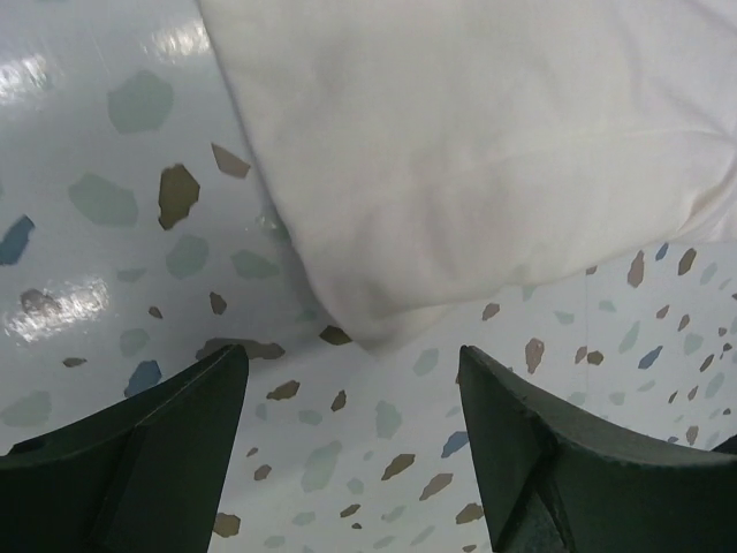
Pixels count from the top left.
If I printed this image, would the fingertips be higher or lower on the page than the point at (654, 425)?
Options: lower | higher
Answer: higher
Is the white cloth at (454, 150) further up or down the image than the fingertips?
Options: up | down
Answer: up
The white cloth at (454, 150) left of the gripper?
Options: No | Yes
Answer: No
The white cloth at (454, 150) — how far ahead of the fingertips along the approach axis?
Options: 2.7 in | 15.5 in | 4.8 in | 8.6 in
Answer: 2.7 in
